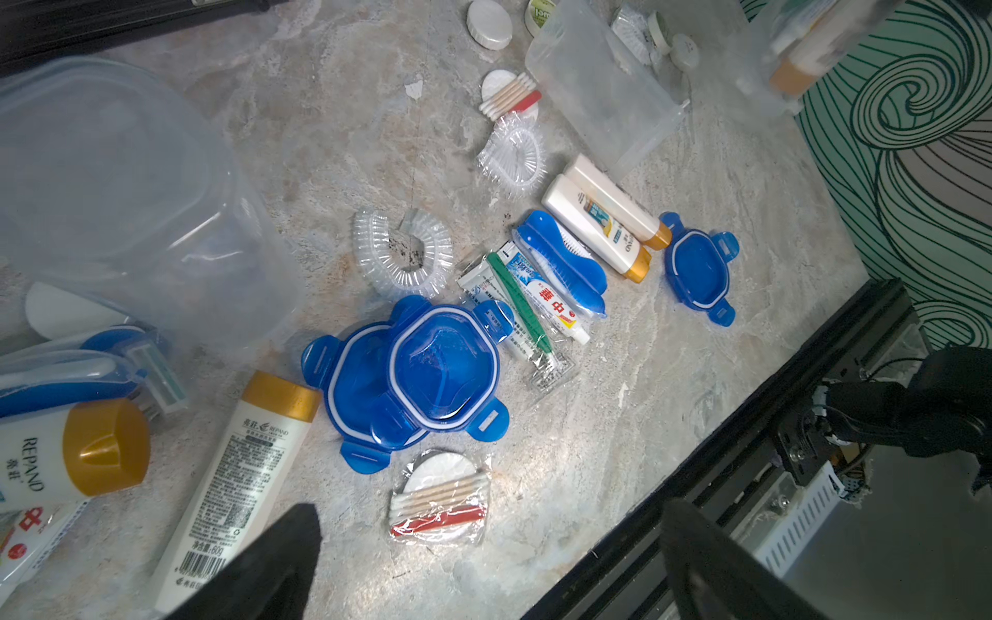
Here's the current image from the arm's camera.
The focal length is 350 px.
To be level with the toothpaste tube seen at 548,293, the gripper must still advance 21.5 centimeters.
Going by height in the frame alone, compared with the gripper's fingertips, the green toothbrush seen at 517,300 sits higher.
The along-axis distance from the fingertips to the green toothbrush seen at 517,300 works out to 20.1 centimeters.
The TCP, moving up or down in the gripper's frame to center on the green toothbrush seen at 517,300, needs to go 3.2 centimeters down.
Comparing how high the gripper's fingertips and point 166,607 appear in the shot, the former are higher.
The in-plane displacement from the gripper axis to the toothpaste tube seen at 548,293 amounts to 5.2 centimeters right and 3.2 centimeters down.
